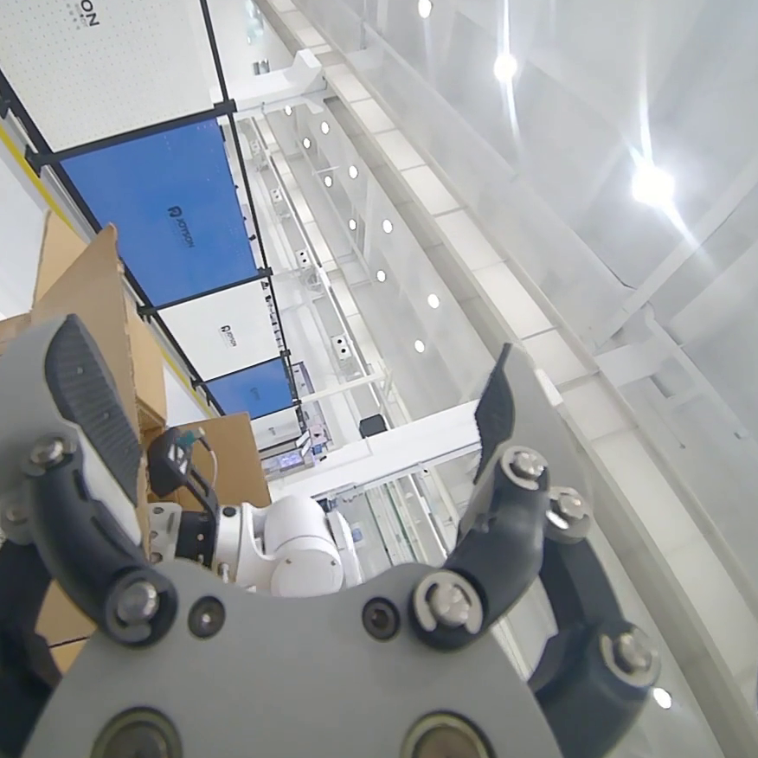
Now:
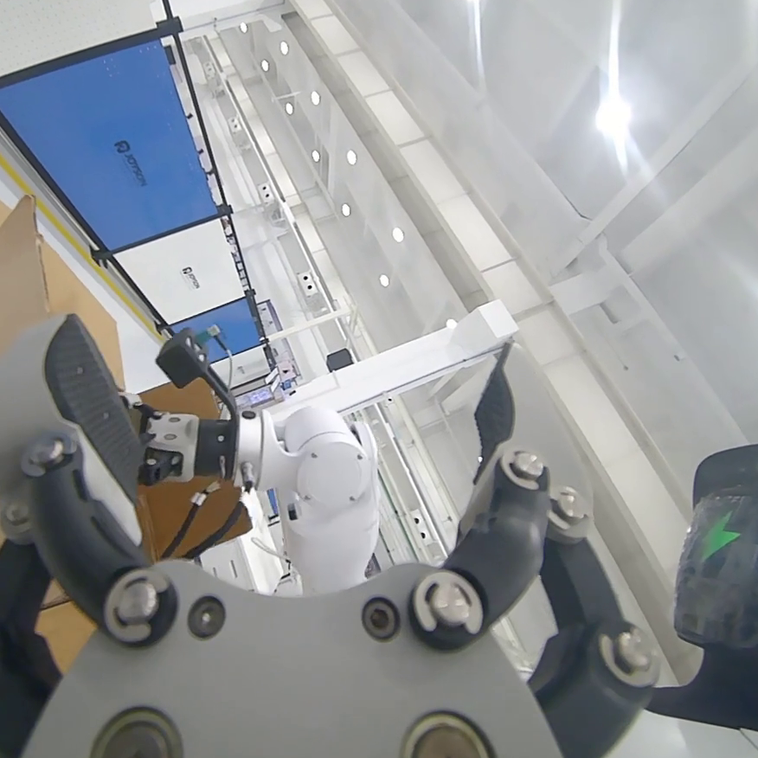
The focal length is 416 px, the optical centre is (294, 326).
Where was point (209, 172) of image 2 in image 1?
[252, 237]
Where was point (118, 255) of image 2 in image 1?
[161, 312]
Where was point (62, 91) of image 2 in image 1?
[124, 161]
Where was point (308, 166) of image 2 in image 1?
[345, 234]
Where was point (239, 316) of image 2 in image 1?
[272, 376]
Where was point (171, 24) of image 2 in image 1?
[227, 105]
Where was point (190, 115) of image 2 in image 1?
[238, 185]
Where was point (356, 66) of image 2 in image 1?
[392, 143]
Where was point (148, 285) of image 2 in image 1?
[187, 342]
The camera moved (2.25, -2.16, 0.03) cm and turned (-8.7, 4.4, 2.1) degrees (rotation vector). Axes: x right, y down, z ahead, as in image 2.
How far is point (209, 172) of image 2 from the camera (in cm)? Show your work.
Match in image 1: (252, 237)
Lens distortion: small
Corrected for the turn = (252, 237) rotated by (8.7, -4.4, -2.1) degrees = (212, 169)
Shift in x = 212 - 209 = 3 px, too small to triangulate
Estimated depth ≈ 293.4 cm
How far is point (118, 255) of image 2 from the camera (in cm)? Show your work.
Match in image 1: (161, 312)
Lens distortion: small
Corrected for the turn = (161, 312) rotated by (8.7, -4.4, -2.1) degrees = (121, 252)
Shift in x = 121 - 118 = 3 px, too small to triangulate
Estimated depth ≈ 326.2 cm
